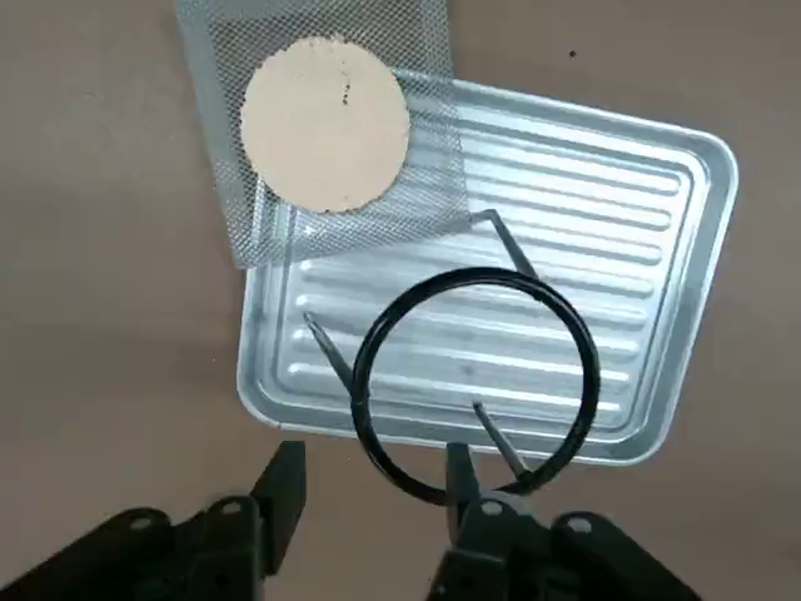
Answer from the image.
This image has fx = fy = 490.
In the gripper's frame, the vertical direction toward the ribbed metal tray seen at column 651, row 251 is up.
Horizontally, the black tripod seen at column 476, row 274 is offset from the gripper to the right.
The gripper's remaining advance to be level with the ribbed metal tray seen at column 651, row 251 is 0.139 meters.
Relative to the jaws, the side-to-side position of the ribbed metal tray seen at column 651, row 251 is 0.151 meters right.
